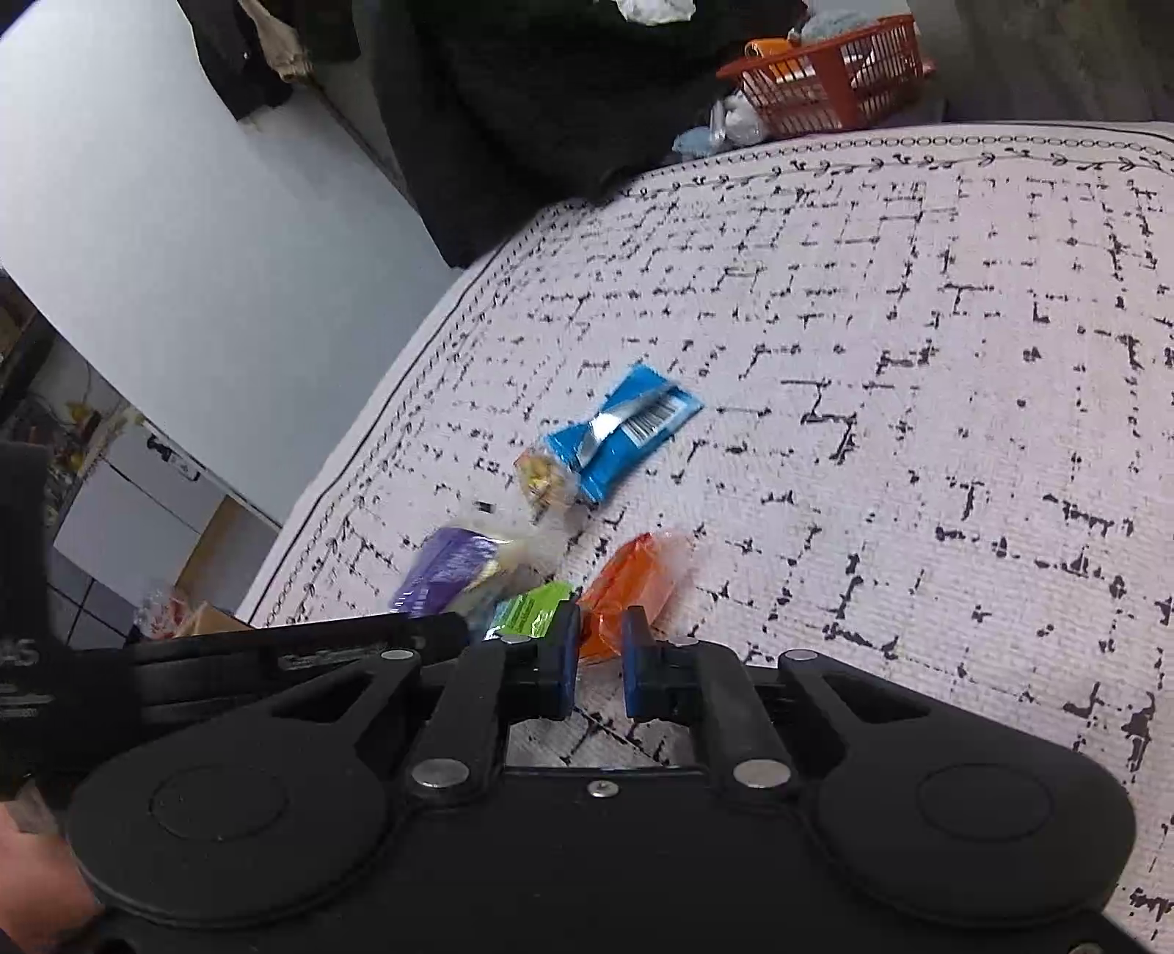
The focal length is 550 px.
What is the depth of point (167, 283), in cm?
89.2
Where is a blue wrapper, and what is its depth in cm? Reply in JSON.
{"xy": [650, 405], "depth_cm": 23.8}
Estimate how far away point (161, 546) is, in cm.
177.6
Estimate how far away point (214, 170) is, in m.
0.90
